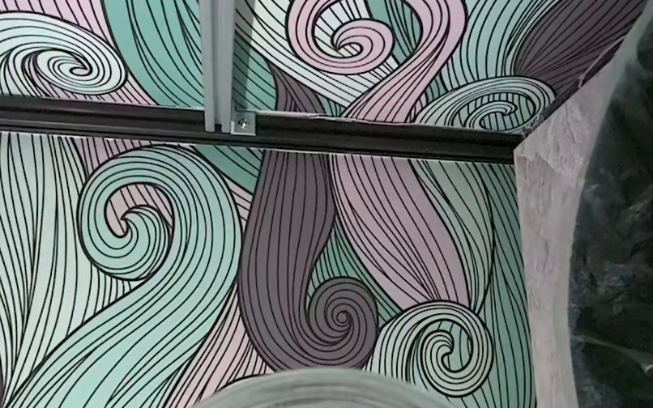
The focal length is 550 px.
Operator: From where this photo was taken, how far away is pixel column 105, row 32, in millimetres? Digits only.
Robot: 578
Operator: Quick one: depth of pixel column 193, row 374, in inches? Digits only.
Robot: 24.8
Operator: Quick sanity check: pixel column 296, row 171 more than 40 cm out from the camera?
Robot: Yes
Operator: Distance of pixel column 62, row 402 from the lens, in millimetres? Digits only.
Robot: 594
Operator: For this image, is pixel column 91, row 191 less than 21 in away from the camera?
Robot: No
